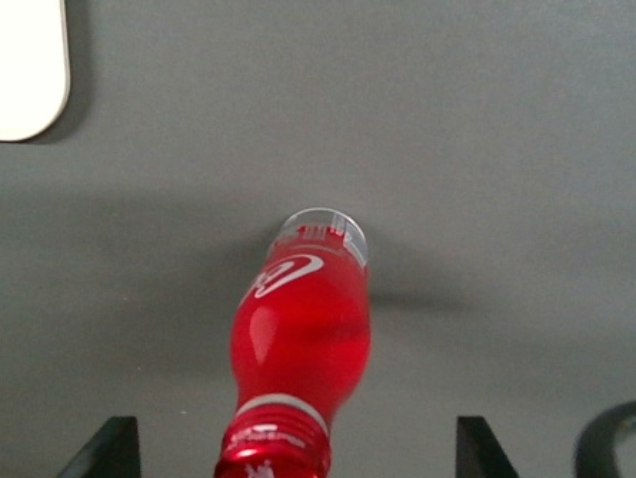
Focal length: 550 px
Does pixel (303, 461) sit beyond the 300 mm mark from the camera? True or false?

false

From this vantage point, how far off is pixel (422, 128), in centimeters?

28.3 cm

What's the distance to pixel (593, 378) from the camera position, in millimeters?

318 mm

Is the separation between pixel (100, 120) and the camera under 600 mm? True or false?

true

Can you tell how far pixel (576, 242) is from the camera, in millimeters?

297 mm

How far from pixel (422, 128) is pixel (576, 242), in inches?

4.2 in

